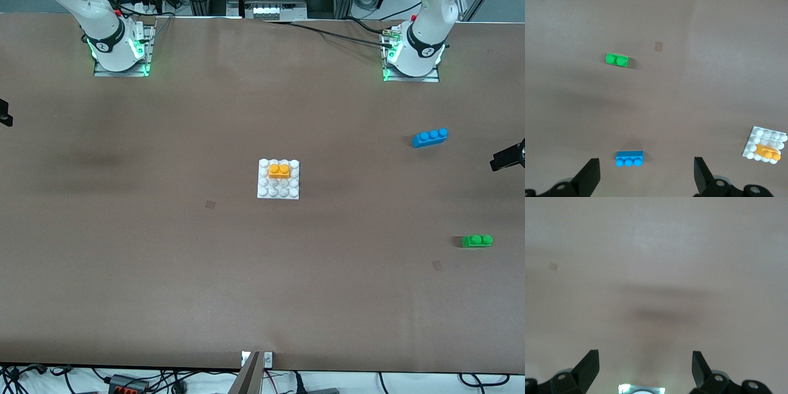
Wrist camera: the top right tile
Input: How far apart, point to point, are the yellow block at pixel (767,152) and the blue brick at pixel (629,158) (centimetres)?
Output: 49.4 centimetres
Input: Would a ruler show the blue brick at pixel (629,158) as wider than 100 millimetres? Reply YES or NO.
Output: NO
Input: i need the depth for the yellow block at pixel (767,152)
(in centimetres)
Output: 56.4 centimetres
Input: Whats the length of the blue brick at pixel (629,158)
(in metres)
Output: 0.100 metres
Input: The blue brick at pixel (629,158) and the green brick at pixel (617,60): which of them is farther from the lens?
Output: the blue brick
